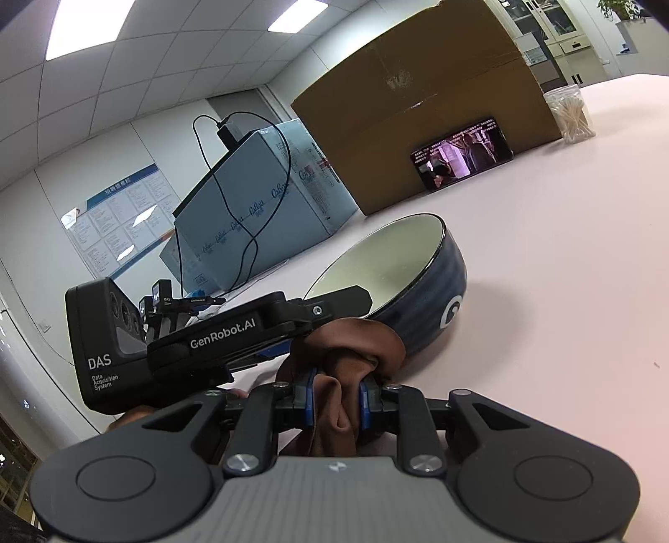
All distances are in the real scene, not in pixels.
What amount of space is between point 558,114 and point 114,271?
3.010m

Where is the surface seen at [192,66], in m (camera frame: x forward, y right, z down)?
(2.326, -1.486, -2.404)

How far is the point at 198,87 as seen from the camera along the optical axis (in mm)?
2859

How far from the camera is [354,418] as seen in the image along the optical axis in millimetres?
108

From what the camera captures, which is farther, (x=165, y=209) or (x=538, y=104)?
(x=165, y=209)

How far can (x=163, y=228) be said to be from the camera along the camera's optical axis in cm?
268.0

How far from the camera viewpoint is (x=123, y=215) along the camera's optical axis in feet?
7.806

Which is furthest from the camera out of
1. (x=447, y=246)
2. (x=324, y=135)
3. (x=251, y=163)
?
(x=251, y=163)

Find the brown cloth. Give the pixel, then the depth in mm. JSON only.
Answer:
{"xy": [347, 355], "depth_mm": 125}

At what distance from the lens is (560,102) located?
0.294 metres

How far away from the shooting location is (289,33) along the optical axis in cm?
276.5

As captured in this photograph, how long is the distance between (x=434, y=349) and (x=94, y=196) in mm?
3206

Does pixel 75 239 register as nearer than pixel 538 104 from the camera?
No

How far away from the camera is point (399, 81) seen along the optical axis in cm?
43.1

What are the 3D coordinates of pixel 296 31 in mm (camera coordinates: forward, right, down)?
(2785, -483, -3270)

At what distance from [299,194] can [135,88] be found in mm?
2883

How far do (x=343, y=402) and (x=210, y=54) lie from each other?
3636mm

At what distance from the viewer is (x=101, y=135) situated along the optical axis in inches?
87.73
